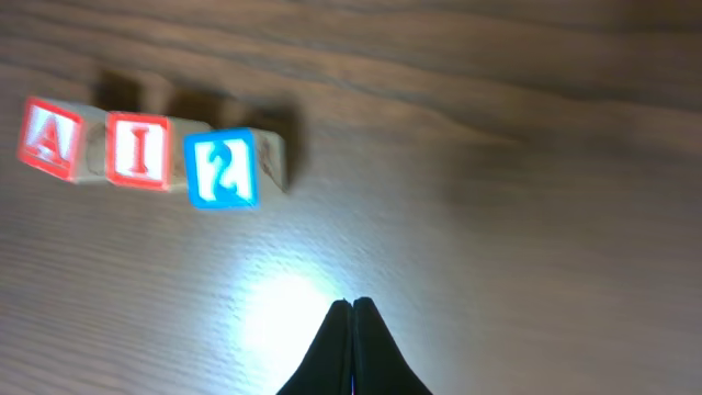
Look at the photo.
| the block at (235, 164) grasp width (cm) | 4.1 |
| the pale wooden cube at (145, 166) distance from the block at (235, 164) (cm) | 4.1 |
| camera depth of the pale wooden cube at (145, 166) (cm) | 14.7 |
